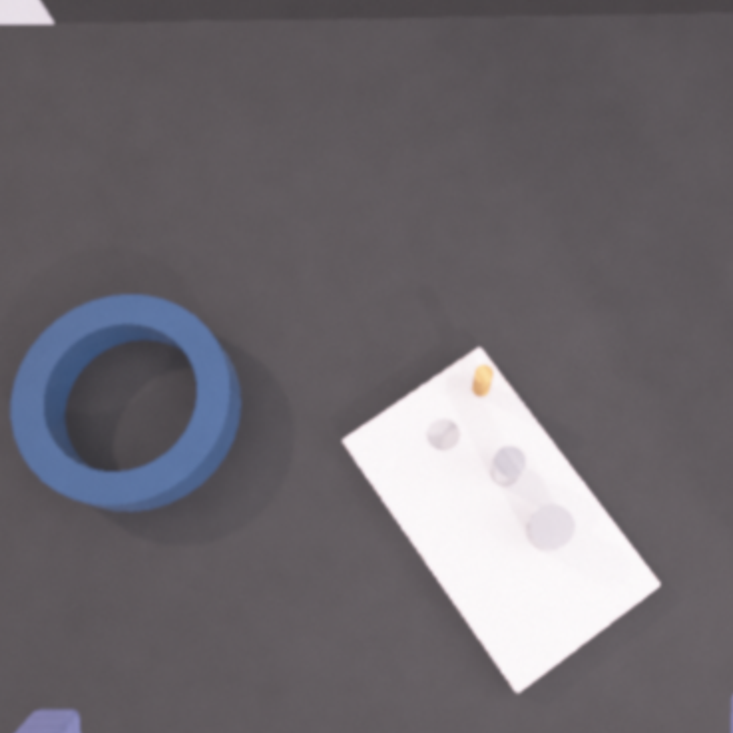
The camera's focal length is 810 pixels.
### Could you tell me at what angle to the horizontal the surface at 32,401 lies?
2 degrees

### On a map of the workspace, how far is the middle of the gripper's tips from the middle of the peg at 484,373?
132 millimeters

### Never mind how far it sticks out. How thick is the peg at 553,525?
21 millimeters

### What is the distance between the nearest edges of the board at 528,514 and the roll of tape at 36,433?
57 millimeters

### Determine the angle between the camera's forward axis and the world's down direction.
18 degrees

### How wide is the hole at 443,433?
18 millimeters

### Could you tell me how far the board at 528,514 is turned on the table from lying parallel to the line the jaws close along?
56 degrees

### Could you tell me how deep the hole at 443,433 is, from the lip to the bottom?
7 millimeters

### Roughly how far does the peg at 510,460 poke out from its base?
29 millimeters

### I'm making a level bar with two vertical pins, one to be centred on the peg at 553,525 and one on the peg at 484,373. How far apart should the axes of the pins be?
79 millimeters

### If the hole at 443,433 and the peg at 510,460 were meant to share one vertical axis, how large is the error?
36 millimeters

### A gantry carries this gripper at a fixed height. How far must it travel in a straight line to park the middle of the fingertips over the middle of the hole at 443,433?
106 millimeters

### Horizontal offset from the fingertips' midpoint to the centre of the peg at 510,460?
94 millimeters

